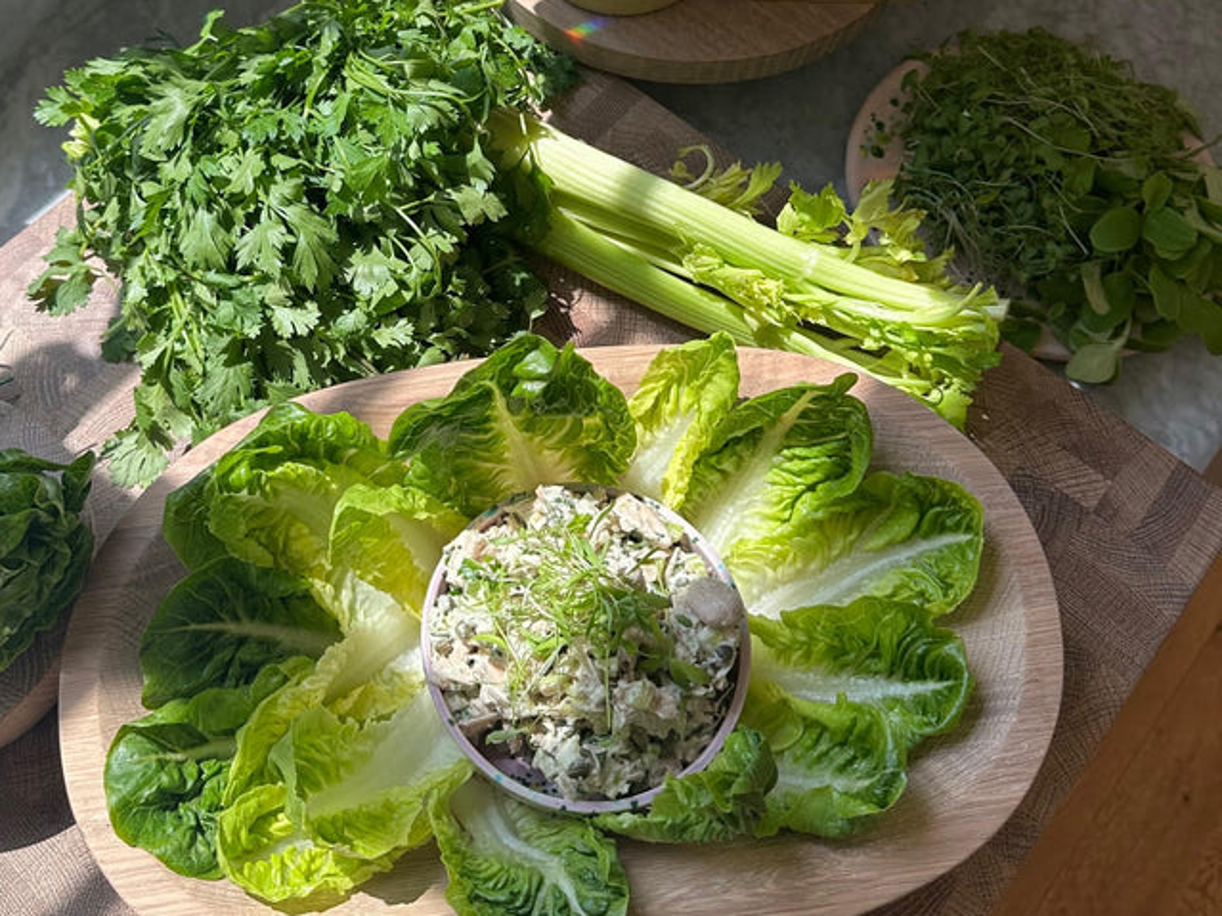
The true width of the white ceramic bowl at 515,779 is 12.9 cm.
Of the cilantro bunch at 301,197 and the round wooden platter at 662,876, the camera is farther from the cilantro bunch.
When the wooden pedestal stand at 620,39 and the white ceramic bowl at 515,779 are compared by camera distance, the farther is the wooden pedestal stand.
